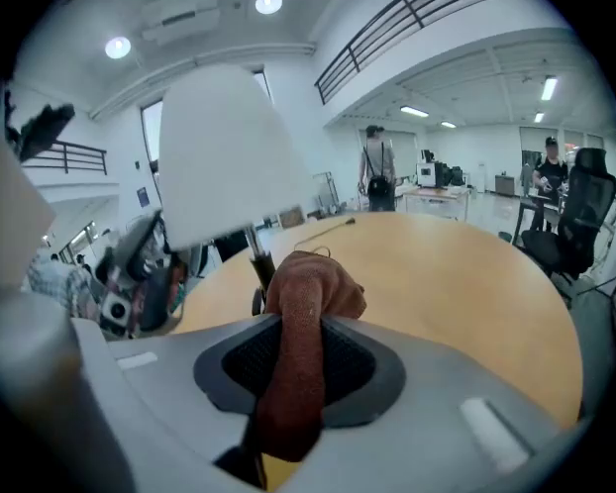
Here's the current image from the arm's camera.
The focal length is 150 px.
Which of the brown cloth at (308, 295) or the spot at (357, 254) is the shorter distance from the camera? the brown cloth at (308, 295)
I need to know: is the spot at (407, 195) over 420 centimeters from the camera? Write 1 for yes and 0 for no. 0
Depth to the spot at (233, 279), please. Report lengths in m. around 0.429 meters
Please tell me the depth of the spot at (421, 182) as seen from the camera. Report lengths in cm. around 224.5 centimeters
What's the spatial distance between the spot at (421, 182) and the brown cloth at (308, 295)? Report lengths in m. around 3.228 meters
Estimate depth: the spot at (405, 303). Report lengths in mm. around 212 millimeters
